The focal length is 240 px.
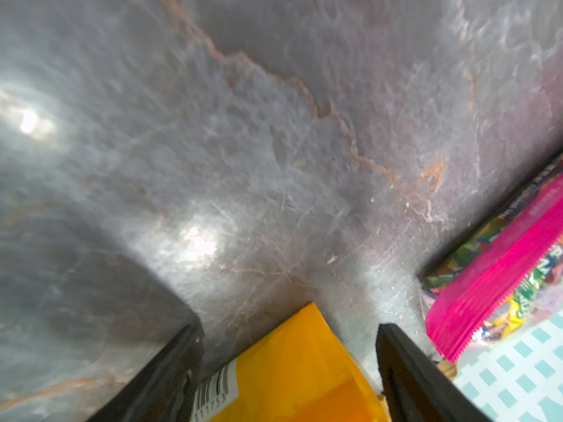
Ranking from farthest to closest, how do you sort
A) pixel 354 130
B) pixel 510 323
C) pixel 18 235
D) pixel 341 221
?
pixel 510 323, pixel 341 221, pixel 354 130, pixel 18 235

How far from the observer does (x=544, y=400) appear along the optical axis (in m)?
0.597

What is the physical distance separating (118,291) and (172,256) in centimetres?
1.9

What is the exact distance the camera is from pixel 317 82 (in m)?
0.065

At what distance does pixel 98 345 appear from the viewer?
8.3cm

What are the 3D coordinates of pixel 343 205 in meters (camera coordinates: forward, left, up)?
(0.095, -0.025, 0.002)

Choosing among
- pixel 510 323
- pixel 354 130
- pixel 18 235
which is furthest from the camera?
pixel 510 323

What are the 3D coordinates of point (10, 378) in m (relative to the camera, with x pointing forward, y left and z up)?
(0.076, 0.083, -0.048)

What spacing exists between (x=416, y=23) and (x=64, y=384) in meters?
0.158

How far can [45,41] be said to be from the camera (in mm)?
42

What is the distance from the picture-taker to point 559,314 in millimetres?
663

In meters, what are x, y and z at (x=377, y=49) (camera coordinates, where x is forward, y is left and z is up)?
(0.066, -0.027, 0.043)

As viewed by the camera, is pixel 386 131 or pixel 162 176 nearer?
pixel 162 176

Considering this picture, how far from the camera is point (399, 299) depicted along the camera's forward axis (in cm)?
16.9

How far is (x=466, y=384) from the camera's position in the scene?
0.678 meters

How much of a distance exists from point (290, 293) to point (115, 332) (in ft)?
0.221

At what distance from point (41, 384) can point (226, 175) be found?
0.091 meters

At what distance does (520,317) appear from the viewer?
0.457 ft

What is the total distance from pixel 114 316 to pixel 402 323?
0.675 feet

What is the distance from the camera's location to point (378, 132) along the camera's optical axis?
3.23 inches

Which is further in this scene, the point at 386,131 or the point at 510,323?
the point at 510,323

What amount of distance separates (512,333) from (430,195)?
11.0cm

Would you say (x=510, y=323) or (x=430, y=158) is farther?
(x=510, y=323)
